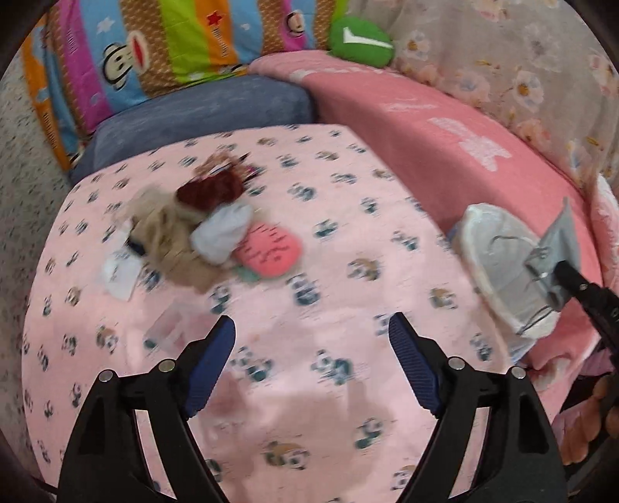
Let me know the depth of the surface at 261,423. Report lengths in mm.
Around 158 mm.
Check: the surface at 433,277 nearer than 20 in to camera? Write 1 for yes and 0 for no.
1
